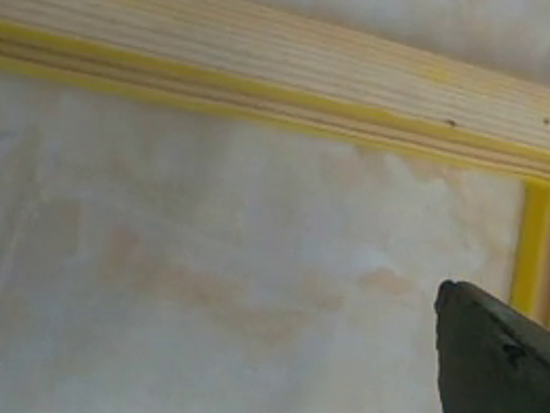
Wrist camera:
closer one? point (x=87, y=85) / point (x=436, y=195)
point (x=87, y=85)

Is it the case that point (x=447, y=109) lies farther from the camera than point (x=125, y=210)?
yes

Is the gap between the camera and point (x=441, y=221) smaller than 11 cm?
no

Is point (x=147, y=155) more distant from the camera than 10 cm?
yes

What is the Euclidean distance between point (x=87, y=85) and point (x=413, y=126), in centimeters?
approx. 8 cm

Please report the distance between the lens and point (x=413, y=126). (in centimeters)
approx. 21 cm

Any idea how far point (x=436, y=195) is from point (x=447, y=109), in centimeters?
approx. 2 cm

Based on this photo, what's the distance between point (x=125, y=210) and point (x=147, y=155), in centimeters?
approx. 1 cm

